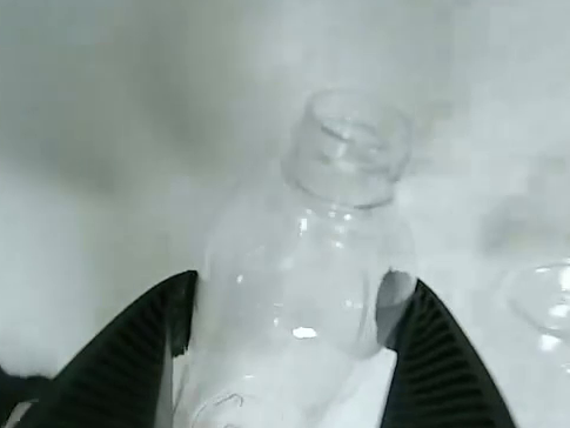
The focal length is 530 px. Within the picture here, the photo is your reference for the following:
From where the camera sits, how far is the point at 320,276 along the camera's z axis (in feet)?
0.50

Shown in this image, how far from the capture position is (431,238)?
14.5cm

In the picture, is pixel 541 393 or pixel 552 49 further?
pixel 541 393

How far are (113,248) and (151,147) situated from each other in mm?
36

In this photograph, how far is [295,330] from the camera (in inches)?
6.31

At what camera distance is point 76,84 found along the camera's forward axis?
12.7cm

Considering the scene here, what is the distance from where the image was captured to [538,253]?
0.14 metres

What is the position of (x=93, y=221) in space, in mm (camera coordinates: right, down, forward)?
(-54, 2, 148)

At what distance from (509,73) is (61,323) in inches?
5.80

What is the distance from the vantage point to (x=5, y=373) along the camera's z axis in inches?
7.17

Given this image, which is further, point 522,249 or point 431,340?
point 522,249

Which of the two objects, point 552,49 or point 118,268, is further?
point 118,268

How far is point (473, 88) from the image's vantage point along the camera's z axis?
123mm

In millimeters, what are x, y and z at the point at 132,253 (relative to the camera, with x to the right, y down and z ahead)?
(-45, 11, 153)

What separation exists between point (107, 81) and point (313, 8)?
5.1cm

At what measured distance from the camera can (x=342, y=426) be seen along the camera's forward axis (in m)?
0.19

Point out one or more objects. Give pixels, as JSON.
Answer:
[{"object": "clear bottle", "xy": [317, 234]}]

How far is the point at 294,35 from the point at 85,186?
6.9 centimetres
